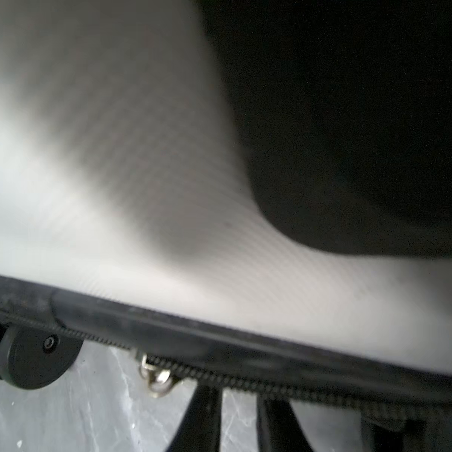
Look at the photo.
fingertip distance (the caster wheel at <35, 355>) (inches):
6.3
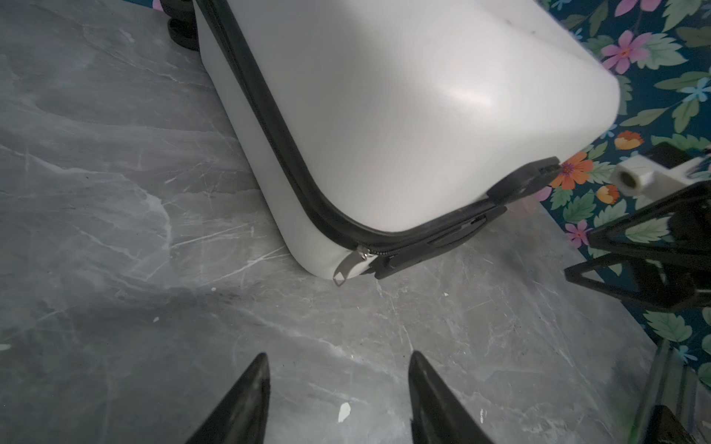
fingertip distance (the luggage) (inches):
3.6
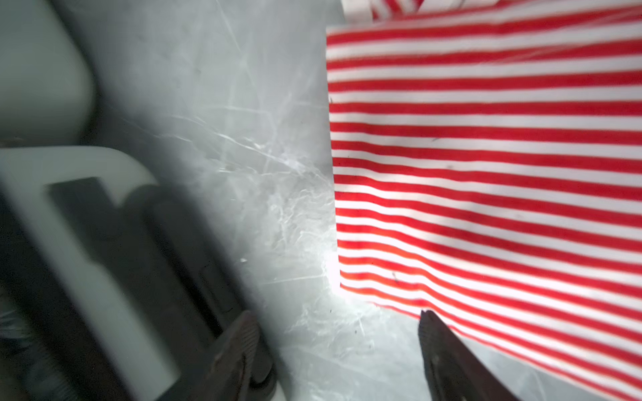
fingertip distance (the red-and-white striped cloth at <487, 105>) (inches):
4.6
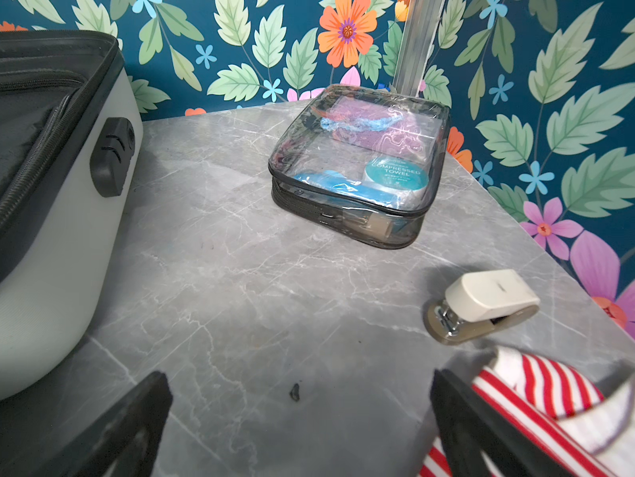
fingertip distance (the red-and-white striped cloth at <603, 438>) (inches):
7.1
